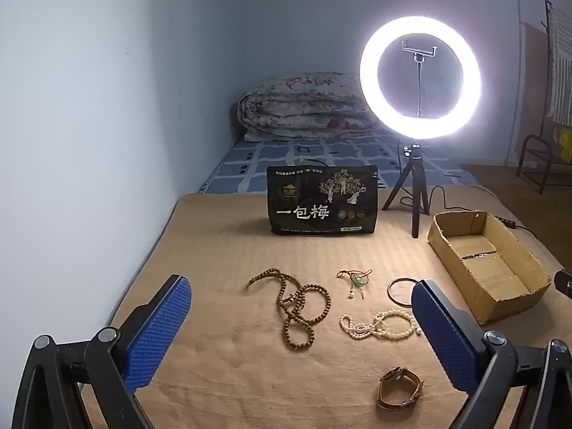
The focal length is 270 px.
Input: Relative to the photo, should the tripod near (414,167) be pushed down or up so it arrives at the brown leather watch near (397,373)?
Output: down
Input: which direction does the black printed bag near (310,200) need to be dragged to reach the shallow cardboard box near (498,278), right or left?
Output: right
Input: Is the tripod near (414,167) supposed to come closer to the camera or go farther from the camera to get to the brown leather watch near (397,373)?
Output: closer
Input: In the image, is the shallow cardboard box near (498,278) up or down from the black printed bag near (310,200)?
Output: down
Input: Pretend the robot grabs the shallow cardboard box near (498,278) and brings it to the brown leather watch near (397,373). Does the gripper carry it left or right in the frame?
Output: left
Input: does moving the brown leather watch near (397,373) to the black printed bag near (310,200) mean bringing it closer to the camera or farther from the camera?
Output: farther
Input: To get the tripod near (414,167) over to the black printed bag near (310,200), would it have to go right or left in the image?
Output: left
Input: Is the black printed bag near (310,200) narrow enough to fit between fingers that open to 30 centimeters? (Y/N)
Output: Y
